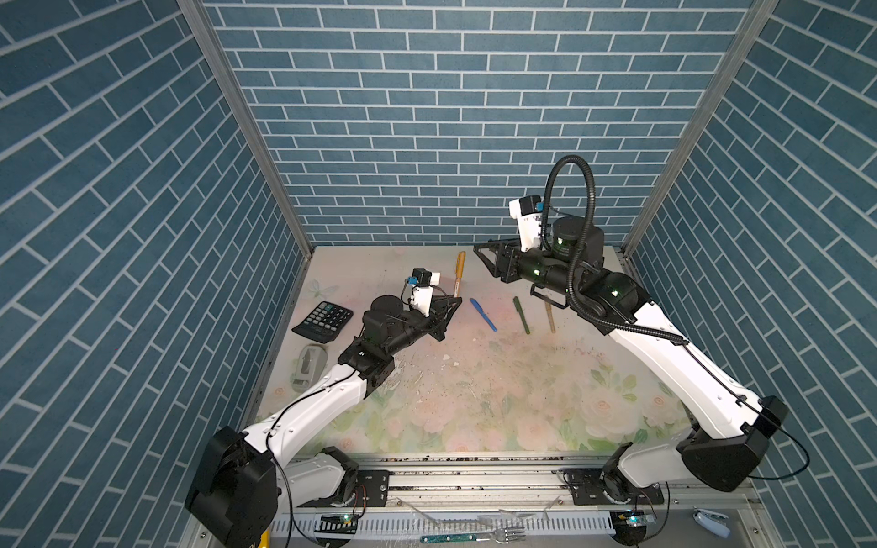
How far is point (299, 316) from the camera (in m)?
1.051
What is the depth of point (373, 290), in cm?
111.6
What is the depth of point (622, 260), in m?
1.248
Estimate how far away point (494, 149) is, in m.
0.968
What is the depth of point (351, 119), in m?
0.905
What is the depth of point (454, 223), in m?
1.184
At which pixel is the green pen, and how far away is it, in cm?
(517, 304), 107.3 cm
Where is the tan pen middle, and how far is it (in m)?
(547, 302), 0.550 m
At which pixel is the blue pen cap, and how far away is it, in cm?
(475, 304), 107.8 cm
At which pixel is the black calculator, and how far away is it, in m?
(324, 324), 1.007 m
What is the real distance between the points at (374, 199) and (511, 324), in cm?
59.9
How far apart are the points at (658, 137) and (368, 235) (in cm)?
96.6
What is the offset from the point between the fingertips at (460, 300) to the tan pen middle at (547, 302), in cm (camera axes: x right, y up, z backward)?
14.1, 0.9, 19.7
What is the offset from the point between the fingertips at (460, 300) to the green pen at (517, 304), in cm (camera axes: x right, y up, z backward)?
18.8, -3.5, -32.6
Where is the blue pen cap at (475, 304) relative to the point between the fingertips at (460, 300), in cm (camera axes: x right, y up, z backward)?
5.4, -3.4, -33.1
